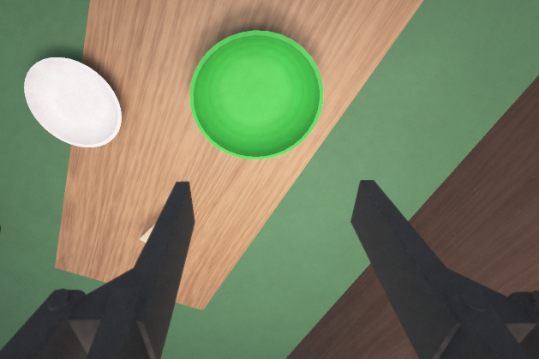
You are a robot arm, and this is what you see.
Prompt: gripper has to go right for pixel column 66, row 284? Answer in JSON.
Response: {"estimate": false}

Prompt: Q: lateral offset of the bowl located at column 256, row 94 from the end effector's fingertips. Measure in cm. Answer in JSON. Use signs: + is right.
Response: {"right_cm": -0.3}

Prompt: Compare pixel column 451, row 75 and pixel column 257, row 92: which is nearer the fingertips? Answer in JSON.
Response: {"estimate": "pixel column 257, row 92"}

Prompt: gripper pushed 20 cm where it points... still short of the bowl located at column 256, row 94? Answer in JSON.
Response: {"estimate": false}

Prompt: Determine how far the end effector tips are from the bowl located at column 73, row 102. Measure in cm. Answer in JSON.
Response: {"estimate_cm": 22.1}

